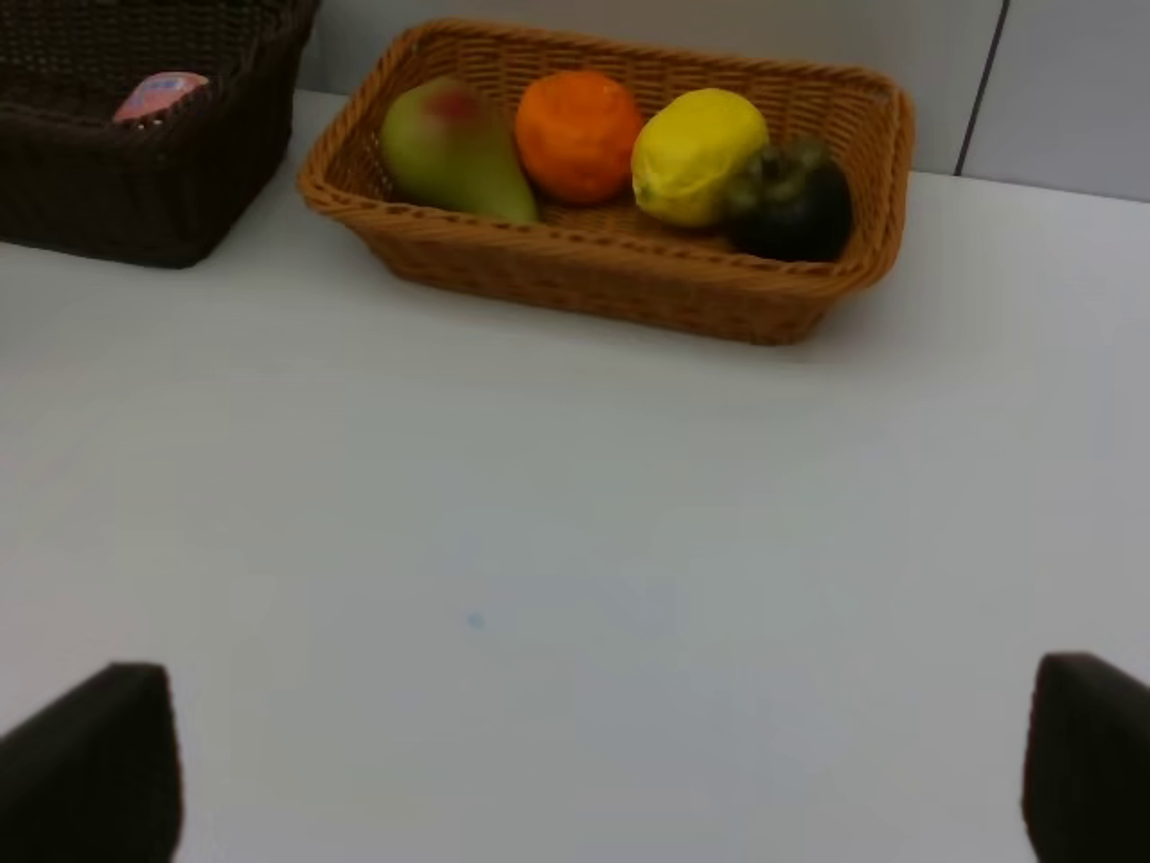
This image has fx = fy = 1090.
Longest side of the light basket at <611, 288> — how long, in inches? Just the number.
Answer:
11.7
